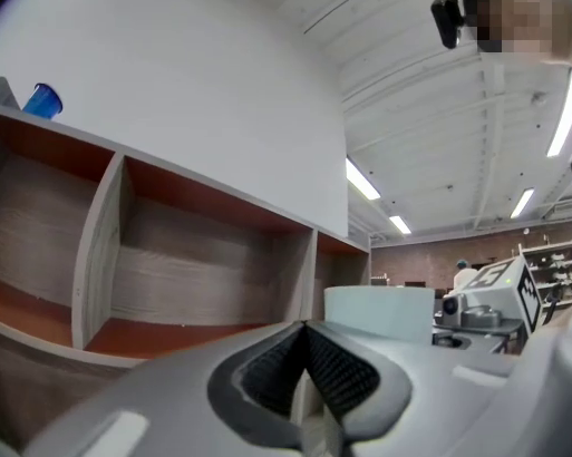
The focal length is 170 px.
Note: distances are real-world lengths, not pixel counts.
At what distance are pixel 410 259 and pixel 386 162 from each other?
11.809 feet

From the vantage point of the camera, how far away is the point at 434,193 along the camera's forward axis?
2.442 meters

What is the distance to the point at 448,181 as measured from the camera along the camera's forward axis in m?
2.047

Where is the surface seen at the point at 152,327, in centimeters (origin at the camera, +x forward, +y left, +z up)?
(20.2, 21.3, -14.9)

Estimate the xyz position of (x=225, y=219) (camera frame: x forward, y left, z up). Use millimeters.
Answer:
(313, 114, 19)

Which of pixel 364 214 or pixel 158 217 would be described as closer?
pixel 158 217

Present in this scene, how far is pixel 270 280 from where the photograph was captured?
370 mm

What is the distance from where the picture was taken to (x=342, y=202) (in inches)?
26.44

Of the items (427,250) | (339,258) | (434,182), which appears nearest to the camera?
(339,258)

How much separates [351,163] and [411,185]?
1605 millimetres

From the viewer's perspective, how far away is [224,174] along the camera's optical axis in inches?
14.34

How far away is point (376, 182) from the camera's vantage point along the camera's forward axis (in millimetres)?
2583

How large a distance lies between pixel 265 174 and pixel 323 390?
0.444 metres

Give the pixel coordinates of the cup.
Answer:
(380, 313)

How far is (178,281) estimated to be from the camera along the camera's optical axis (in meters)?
0.263

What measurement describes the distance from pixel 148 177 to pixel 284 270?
28.1 centimetres

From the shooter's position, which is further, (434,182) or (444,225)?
(444,225)

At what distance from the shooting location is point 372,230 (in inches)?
173.18
